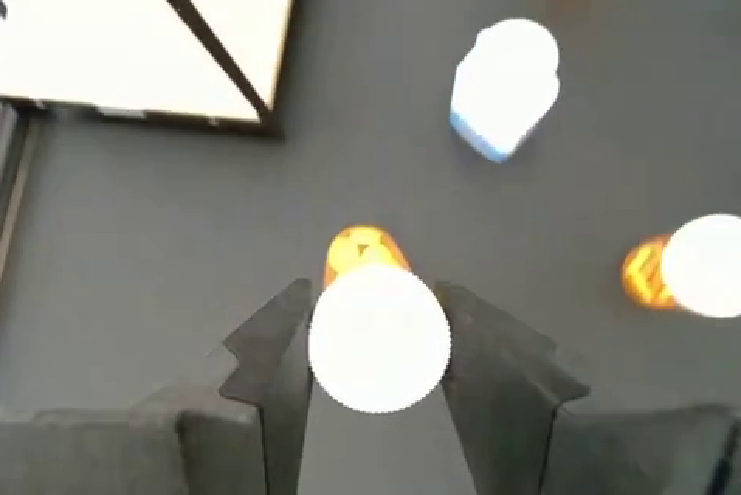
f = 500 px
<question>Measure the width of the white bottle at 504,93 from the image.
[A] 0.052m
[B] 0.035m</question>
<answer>A</answer>
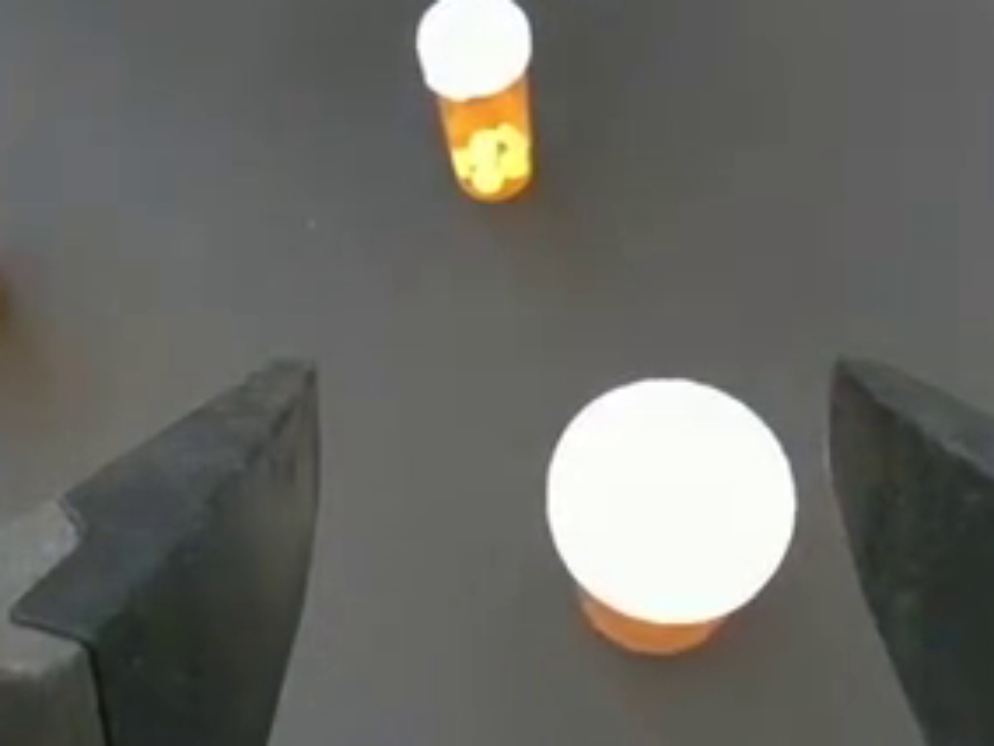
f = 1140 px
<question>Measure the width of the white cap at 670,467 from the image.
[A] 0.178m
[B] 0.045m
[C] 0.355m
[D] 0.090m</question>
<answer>B</answer>
